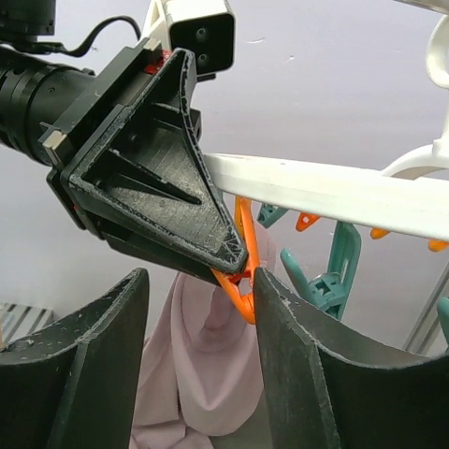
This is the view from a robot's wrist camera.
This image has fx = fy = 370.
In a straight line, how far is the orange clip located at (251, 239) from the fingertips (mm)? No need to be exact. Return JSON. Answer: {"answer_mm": 31}
